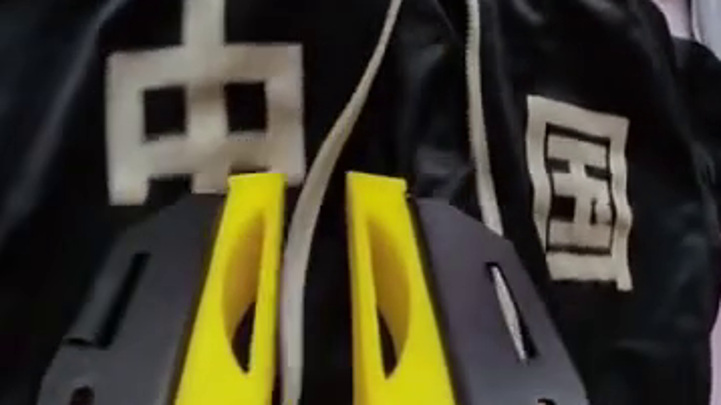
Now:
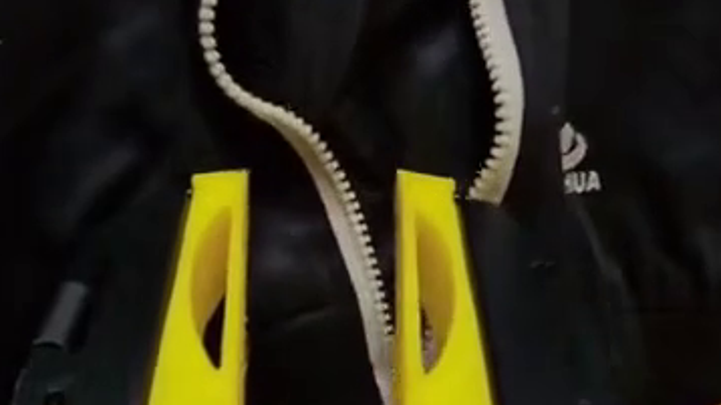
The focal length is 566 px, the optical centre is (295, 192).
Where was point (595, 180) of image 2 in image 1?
out of view
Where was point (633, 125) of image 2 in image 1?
out of view
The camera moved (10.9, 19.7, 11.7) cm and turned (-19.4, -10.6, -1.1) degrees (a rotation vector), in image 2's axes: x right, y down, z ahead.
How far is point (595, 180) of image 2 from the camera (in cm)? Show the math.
In image 1: out of view, so can't triangulate
Depth by eye ≈ 20.5 cm
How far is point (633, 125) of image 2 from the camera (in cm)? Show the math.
In image 1: out of view, so can't triangulate
Depth by eye ≈ 20.1 cm
